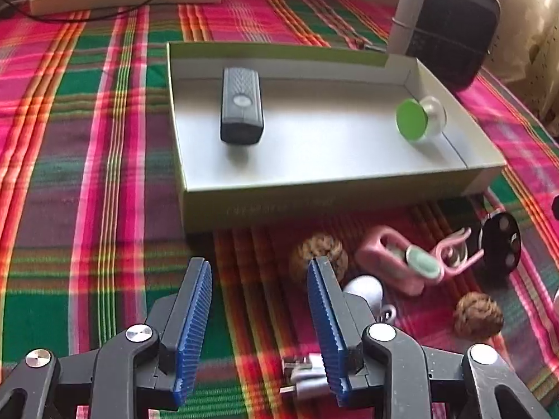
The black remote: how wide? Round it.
0.03 metres
